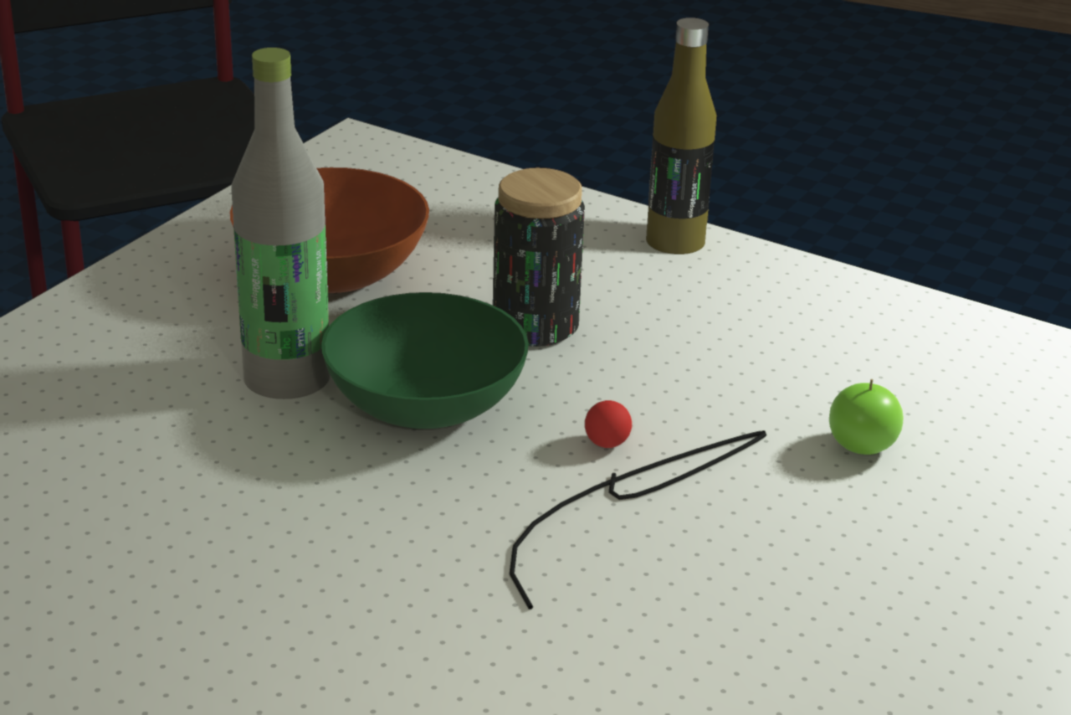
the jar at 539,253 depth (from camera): 5 feet.
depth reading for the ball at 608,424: 5 feet.
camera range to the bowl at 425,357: 5 feet.
